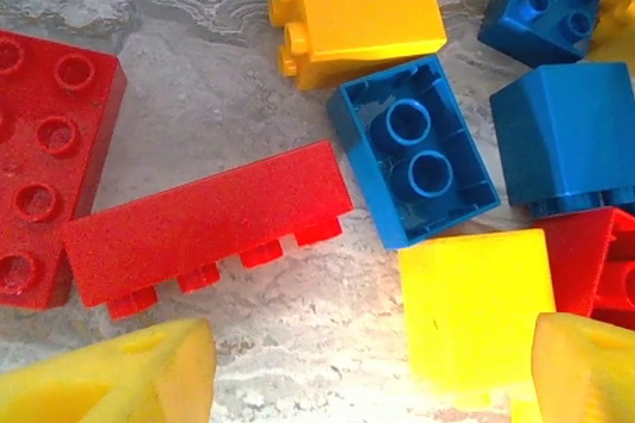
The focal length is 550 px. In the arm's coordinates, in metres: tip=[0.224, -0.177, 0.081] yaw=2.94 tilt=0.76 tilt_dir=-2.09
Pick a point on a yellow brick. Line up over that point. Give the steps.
Yellow brick: pixel (475, 311)
Going straight down, the gripper lands at: (302, 324)
Error right in the picture ≈ 0.039 m
Error up in the picture ≈ 0.005 m
Picture right, in the arm's axes = (cos(yaw), sin(yaw)) = (cos(2.94), sin(2.94)) = (-0.980, 0.200)
Picture up, in the arm's axes = (-sin(yaw), cos(yaw)) = (-0.200, -0.980)
Move = error right * picture right + error up * picture up = 0.039 * (-0.980, 0.200) + 0.005 * (-0.200, -0.980) = (-0.039, 0.003) m
New position = tip + move = (0.224, -0.177) + (-0.039, 0.003) = (0.185, -0.174) m
Length of the move = sqrt((-0.039)^2 + 0.003^2) = 0.039 m
Lined up already (within 0.02 m)? 0.039 >= 0.02, so no
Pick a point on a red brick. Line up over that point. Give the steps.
Red brick: pixel (624, 272)
Going straight down, the gripper lands at: (302, 324)
Error right in the picture ≈ 0.079 m
Error up in the picture ≈ 0.014 m
Picture right, in the arm's axes = (cos(yaw), sin(yaw)) = (cos(2.94), sin(2.94)) = (-0.980, 0.200)
Picture up, in the arm's axes = (-sin(yaw), cos(yaw)) = (-0.200, -0.980)
Move = error right * picture right + error up * picture up = 0.079 * (-0.980, 0.200) + 0.014 * (-0.200, -0.980) = (-0.080, 0.002) m
New position = tip + move = (0.224, -0.177) + (-0.080, 0.002) = (0.144, -0.175) m
Length of the move = sqrt((-0.080)^2 + 0.002^2) = 0.080 m
Lined up already (within 0.02 m)? 0.080 >= 0.02, so no
